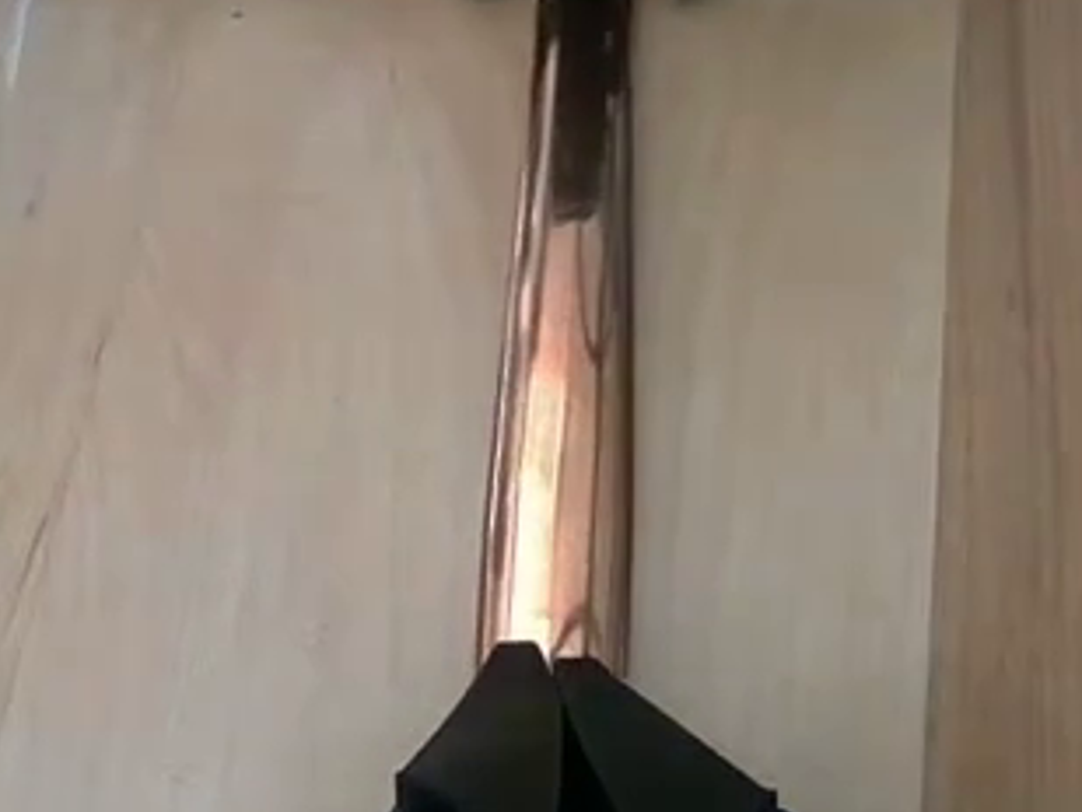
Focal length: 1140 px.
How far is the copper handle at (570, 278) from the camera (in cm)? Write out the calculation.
Physical span ≈ 1.2 cm
Endpoints: (511, 276), (627, 280)
Apparent span = √((627 - 511)² + (280 - 276)²) = 116 px
Distance = focal length × physical span / apparent span = 1140 × 1.2 / 116 = 11.8 cm
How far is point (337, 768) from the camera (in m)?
0.11
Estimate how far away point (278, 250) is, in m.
0.12
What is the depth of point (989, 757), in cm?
11.2
